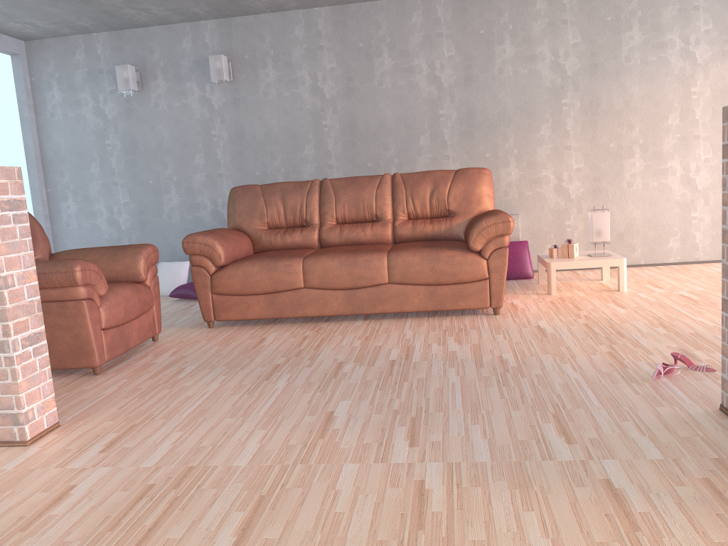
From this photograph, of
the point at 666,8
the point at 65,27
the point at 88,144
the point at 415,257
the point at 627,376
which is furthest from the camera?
the point at 88,144

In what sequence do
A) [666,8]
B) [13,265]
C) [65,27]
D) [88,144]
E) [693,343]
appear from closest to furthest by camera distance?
[13,265] < [693,343] < [666,8] < [65,27] < [88,144]

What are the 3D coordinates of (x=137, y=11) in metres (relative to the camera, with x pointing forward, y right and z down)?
(5.28, -1.90, -2.19)

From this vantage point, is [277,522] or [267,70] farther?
[267,70]

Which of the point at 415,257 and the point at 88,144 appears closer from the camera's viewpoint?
the point at 415,257

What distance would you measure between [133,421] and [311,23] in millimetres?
4153

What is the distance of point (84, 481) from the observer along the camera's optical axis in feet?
6.74

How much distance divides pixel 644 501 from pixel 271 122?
482cm

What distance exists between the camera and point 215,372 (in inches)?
126

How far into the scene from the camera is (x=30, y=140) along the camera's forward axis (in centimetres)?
599

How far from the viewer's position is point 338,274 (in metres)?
4.09

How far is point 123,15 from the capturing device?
5366 millimetres

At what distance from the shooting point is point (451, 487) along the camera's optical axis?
1833mm

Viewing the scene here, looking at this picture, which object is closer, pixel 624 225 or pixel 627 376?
pixel 627 376

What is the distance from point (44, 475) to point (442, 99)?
4.45m

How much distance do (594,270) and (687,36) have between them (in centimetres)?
207

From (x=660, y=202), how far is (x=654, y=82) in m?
1.01

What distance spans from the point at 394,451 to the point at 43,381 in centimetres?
145

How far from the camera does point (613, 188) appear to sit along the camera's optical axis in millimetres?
5482

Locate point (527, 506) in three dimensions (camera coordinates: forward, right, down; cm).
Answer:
(170, 44, 63)

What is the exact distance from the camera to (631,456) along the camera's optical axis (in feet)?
6.36

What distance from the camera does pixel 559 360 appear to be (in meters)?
2.99

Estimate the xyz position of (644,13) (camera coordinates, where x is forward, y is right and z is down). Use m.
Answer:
(5.25, 2.34, -2.16)
